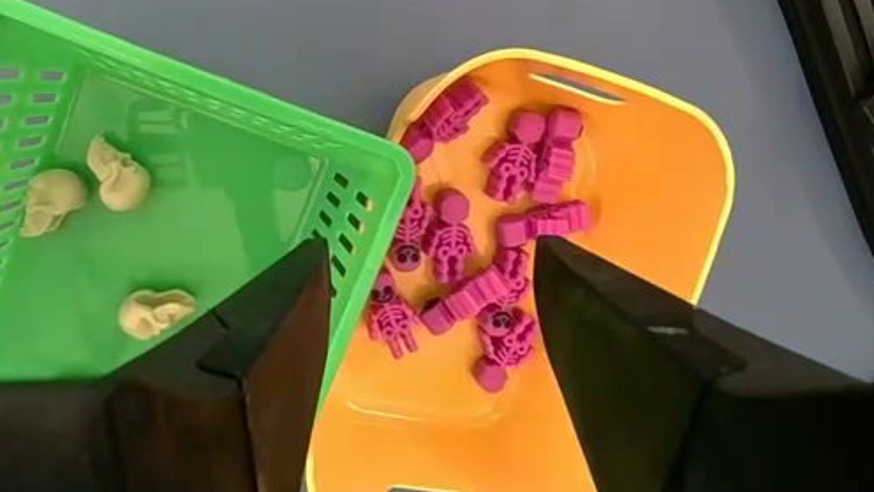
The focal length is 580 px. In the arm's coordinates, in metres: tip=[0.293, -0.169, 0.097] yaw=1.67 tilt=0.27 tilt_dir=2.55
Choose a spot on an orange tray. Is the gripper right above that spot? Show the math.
Orange tray: pixel (416, 432)
Where the gripper would land: (384, 221)
Gap right in the image ≈ 0.024 m
Gap up in the image ≈ -0.096 m
Image right, in the arm's axes = (cos(yaw), sin(yaw)) = (cos(1.67), sin(1.67)) = (-0.099, 0.995)
Image up, in the arm's axes = (-sin(yaw), cos(yaw)) = (-0.995, -0.099)
Move = gap right * image right + gap up * image up = 0.024 * (-0.099, 0.995) + (-0.096) * (-0.995, -0.099) = (0.093, 0.033) m
Target = tip + move = (0.293, -0.169) + (0.093, 0.033) = (0.386, -0.136) m
Length of the move = sqrt(0.093^2 + 0.033^2) = 0.099 m
Lined up (within 0.02 m)? 0.099 >= 0.02, so no
